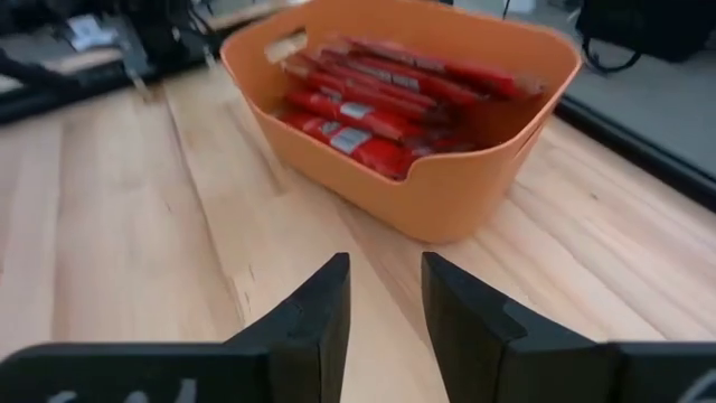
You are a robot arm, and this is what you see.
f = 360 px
Along the viewing direction, how far away is the spot at column 575, row 122? Roughly is fine.
Answer: 15 in
how far between the spot at column 383, row 263 and the spot at column 427, row 35
Roughly is fine.
Answer: 9 in
Tell me the distance from the viewpoint to the spot at column 427, row 35. Roughly is fine.
Answer: 14 in
Can you estimate how far the spot at column 329, row 124 is from the spot at column 575, row 122? Roughly is fine.
Answer: 10 in
please estimate depth for the spot at column 329, row 124
Roughly is fine.
Answer: 13 in
Next: the spot at column 425, row 92 or the spot at column 323, row 215, which is closer to the camera?
Answer: the spot at column 425, row 92
